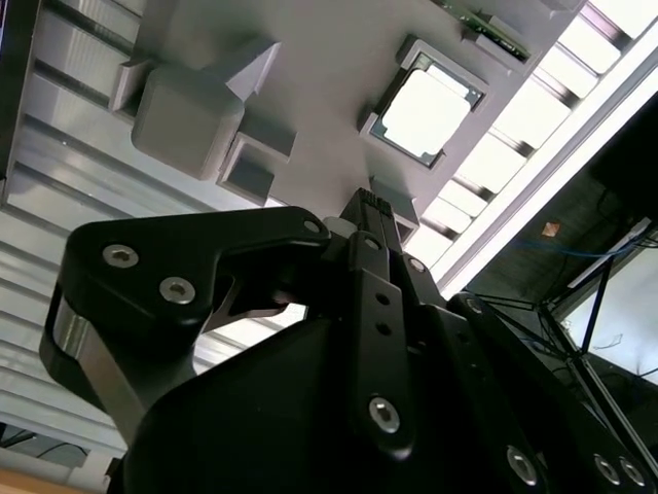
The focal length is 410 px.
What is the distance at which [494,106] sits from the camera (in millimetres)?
257

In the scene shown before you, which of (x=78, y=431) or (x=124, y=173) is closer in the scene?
(x=124, y=173)

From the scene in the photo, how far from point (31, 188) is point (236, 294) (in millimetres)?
281

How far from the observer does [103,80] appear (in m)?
0.26

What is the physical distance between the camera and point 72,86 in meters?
0.26

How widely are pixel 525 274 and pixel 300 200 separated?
1.32 metres

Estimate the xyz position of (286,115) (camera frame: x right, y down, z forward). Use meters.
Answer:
(-0.027, -0.083, 0.263)

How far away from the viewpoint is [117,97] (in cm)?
22.1

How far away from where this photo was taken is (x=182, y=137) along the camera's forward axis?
0.424 ft

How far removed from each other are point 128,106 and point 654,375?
1835 millimetres

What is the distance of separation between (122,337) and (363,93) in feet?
0.72

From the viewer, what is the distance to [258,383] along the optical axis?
69mm

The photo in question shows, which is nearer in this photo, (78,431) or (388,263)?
(388,263)

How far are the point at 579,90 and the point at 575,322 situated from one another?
124.7 centimetres

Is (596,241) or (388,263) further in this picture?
(596,241)

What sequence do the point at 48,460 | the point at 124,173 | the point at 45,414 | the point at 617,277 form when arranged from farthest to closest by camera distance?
the point at 617,277, the point at 48,460, the point at 45,414, the point at 124,173

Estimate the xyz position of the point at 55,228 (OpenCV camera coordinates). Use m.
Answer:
(-0.216, -0.012, 0.318)

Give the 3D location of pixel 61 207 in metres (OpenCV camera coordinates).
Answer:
(-0.204, -0.029, 0.308)

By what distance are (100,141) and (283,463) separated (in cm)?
28.8

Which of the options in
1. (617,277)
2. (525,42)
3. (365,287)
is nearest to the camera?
(365,287)

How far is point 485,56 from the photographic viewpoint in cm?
24.1

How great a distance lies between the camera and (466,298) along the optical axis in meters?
0.12

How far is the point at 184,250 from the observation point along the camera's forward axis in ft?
0.28
